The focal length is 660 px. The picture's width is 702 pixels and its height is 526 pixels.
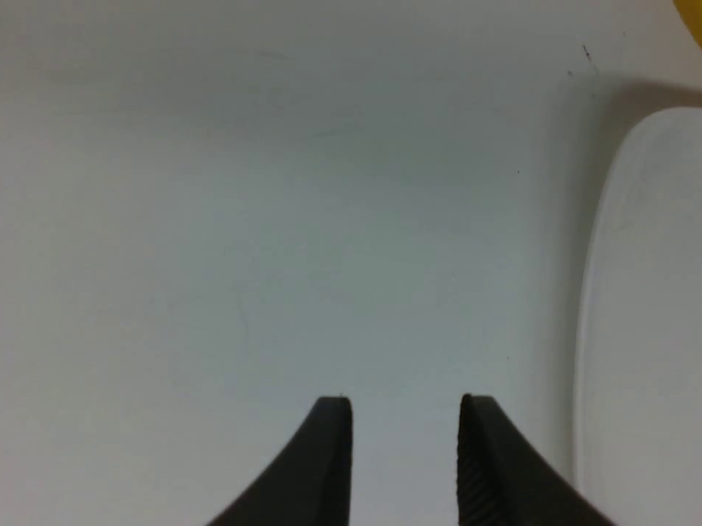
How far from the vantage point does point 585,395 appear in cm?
27.8

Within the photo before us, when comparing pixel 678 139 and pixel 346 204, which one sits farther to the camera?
pixel 678 139

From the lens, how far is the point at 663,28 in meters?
0.303

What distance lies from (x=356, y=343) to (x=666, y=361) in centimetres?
14.3

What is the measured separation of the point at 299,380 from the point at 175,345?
0.047m

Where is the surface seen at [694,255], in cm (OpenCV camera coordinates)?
(15.6, -0.4, 29.6)

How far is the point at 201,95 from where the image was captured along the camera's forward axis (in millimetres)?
249

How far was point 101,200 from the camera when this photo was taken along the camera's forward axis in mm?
238

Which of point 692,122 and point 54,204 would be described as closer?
point 54,204

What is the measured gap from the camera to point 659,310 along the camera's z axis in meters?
0.290

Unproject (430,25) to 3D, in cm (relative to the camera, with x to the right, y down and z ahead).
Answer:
(3.3, -9.8, 27.4)

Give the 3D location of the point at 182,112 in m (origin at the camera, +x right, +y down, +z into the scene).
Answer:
(-0.062, -0.055, 0.247)

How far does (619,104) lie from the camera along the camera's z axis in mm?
295

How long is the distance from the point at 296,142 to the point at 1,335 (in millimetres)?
123

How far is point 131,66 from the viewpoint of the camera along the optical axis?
244 millimetres

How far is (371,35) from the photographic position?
0.877 feet

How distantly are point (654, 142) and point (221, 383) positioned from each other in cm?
21.3

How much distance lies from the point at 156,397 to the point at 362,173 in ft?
0.374

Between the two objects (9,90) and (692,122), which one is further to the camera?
(692,122)

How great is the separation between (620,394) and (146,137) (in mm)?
220

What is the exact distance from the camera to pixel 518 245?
0.910 feet
